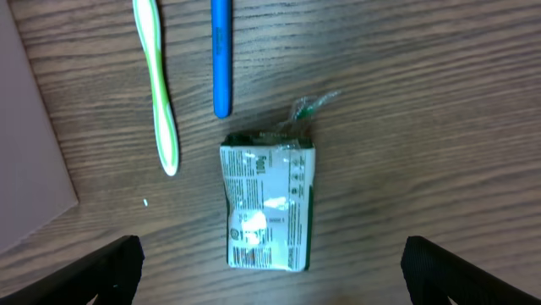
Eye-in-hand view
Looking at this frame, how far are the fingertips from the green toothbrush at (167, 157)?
0.113 m
